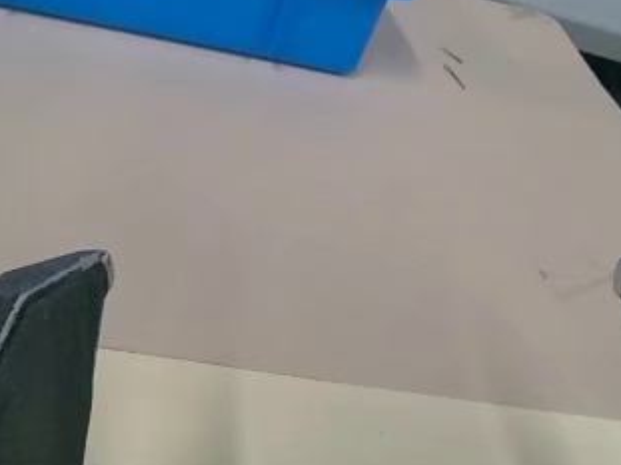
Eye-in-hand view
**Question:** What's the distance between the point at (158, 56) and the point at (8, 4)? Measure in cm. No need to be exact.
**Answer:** 7 cm

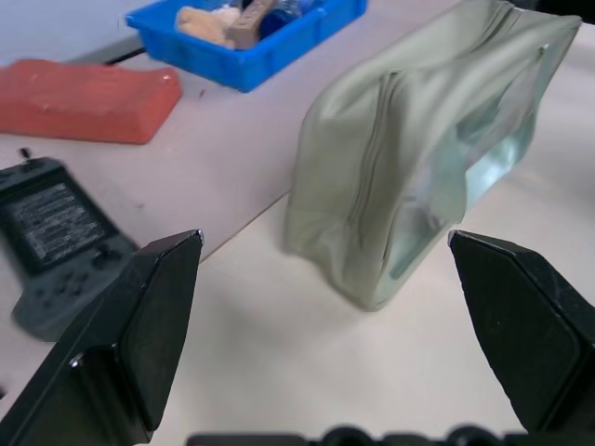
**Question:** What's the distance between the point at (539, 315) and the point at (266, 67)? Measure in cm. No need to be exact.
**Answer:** 49 cm

